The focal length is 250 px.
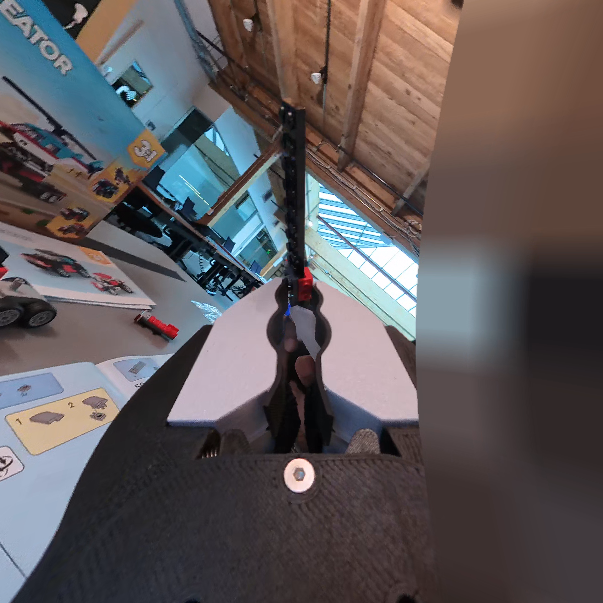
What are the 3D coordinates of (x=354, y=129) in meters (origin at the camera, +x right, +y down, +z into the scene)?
(0.780, -2.534, 3.728)

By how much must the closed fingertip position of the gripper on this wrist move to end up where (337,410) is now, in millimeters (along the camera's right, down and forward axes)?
(11, 40, -74)

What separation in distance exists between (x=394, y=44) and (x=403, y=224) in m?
2.364

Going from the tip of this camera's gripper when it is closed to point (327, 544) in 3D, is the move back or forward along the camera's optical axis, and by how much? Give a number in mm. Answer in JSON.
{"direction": "back", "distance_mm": 103}

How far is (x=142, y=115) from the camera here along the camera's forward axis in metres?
4.386

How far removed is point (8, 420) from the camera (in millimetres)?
135

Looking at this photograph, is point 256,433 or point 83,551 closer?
point 83,551

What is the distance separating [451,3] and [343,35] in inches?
49.63

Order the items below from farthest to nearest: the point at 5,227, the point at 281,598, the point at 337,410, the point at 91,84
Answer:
the point at 5,227, the point at 91,84, the point at 337,410, the point at 281,598

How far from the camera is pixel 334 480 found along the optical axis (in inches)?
1.92

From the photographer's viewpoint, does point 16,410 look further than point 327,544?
Yes

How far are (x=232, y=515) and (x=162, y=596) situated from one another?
0.040 ft

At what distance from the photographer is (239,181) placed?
15.306 ft

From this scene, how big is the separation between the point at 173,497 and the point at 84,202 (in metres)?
0.417

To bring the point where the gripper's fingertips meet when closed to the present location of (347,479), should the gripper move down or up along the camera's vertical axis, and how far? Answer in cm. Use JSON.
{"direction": "down", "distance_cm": 4.4}

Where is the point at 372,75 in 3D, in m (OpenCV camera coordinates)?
(0.821, -2.635, 2.946)

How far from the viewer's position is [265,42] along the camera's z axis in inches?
147.33

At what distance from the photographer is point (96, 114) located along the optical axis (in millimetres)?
271

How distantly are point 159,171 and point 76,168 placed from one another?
324.1cm

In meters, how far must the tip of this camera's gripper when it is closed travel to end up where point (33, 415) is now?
0.171

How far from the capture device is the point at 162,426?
6.2 centimetres

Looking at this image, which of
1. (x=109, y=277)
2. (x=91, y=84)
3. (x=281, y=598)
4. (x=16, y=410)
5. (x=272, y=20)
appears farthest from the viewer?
(x=272, y=20)

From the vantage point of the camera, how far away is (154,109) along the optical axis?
448.3 cm

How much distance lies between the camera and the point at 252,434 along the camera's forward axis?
71 mm

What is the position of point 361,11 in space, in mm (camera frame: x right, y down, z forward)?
(531, -2546, 2223)
